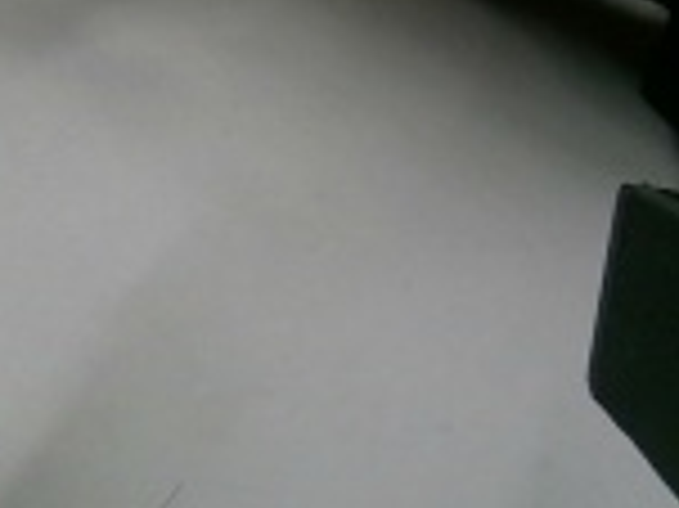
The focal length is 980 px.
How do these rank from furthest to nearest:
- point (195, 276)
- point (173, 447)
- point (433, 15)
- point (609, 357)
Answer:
1. point (433, 15)
2. point (195, 276)
3. point (173, 447)
4. point (609, 357)

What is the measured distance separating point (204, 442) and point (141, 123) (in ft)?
0.23

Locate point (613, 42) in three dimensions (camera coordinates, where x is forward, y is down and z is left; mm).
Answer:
(269, -55, -69)

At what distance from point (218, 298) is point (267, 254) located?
1.5 cm

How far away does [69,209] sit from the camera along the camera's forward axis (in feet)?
0.58

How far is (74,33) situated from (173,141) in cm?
3.5

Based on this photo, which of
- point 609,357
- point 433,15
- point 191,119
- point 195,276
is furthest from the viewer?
point 433,15

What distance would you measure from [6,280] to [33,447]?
31 mm

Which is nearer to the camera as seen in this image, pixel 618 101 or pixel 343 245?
pixel 343 245

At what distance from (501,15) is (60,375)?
0.516 ft

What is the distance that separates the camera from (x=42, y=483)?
0.14 m

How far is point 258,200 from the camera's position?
194 mm

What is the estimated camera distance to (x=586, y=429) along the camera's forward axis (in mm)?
191

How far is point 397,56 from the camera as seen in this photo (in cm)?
23.7

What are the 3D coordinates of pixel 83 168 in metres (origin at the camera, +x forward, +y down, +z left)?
(0.183, -0.017, 0.049)

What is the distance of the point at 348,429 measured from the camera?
6.74 inches

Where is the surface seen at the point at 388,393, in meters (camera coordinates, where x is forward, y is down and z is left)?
(0.179, 0.025, -0.008)

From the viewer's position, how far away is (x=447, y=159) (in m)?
0.22

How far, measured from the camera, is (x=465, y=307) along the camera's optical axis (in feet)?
0.65

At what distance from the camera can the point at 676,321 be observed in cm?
9.6

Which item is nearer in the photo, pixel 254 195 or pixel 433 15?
pixel 254 195

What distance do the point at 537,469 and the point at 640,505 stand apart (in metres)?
0.02

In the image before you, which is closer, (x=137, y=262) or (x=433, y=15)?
(x=137, y=262)
